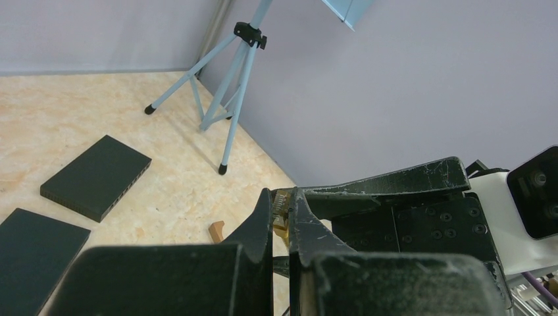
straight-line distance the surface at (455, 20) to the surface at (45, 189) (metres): 0.814
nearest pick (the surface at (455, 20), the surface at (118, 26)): surface at (455, 20)
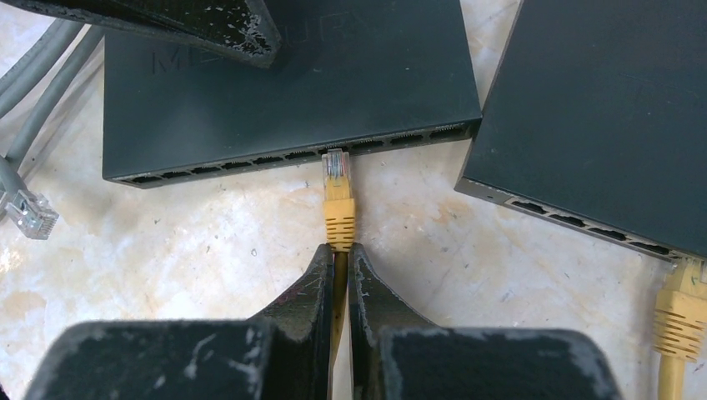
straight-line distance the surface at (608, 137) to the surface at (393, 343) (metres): 0.132
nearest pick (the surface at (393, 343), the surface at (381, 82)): surface at (393, 343)
